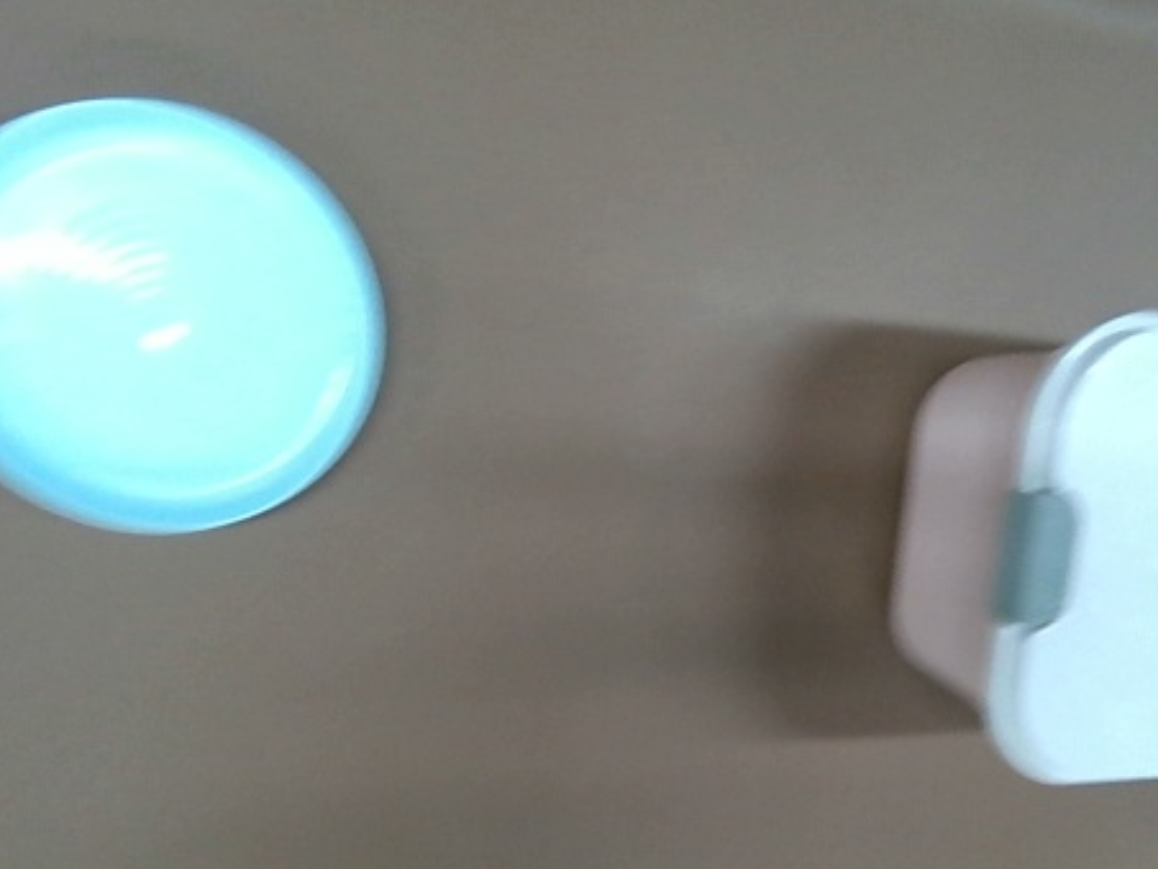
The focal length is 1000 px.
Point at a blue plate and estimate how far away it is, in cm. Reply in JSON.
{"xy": [144, 316], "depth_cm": 44.5}
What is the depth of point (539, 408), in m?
0.524
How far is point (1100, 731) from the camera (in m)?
0.509
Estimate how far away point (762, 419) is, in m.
0.571
